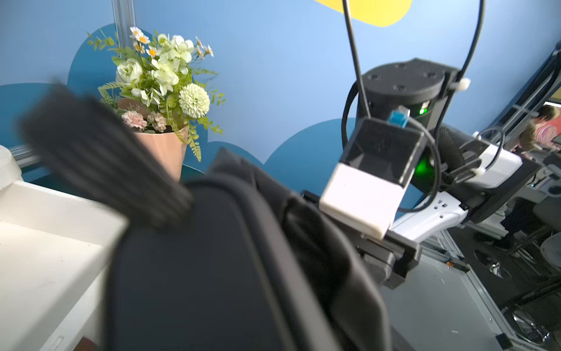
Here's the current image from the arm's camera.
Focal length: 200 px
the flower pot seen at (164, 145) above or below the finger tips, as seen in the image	above
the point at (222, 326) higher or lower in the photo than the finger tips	lower
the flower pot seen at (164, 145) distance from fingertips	0.44 m
